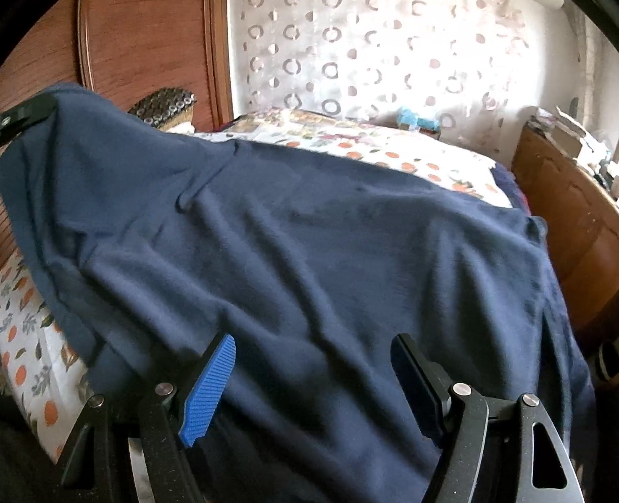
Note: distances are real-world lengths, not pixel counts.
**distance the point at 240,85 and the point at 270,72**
About 1.0ft.

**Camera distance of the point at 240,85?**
About 6.2ft.

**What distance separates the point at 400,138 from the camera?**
About 3.8ft.

